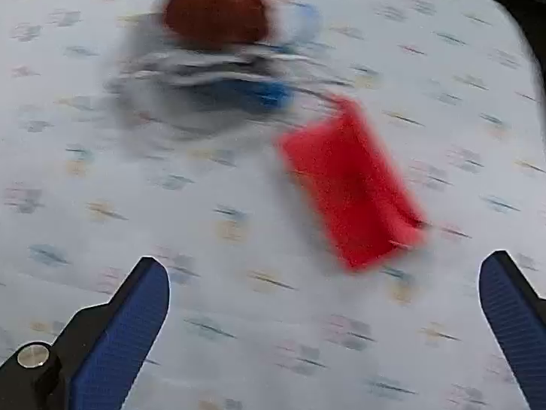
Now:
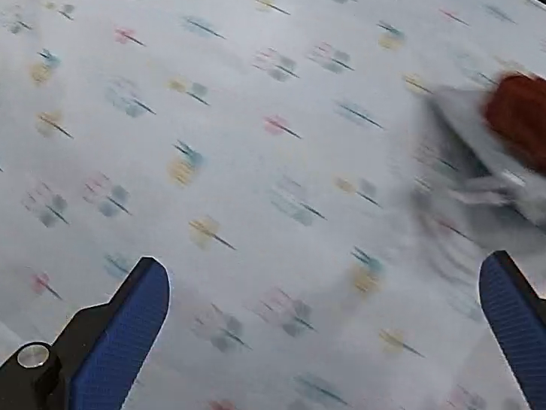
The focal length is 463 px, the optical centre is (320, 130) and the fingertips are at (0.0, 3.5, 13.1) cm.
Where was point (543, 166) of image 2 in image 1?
[186, 42]
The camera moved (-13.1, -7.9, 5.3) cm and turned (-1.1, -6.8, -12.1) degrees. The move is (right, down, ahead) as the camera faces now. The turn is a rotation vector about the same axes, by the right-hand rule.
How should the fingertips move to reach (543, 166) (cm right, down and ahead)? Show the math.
Match in image 1: (186, 42)
Lens distortion: too large to triangulate
Depth by eye ≈ 19.1 cm
Right of the camera ≈ 10.0 cm
Down from the camera ≈ 1.6 cm
Offset = (right, down, depth) − fingertips = (10.0, 1.6, 19.1) − (0.0, 3.5, 13.1) = (10.0, -1.9, 6.0) cm
Between the fingers? no
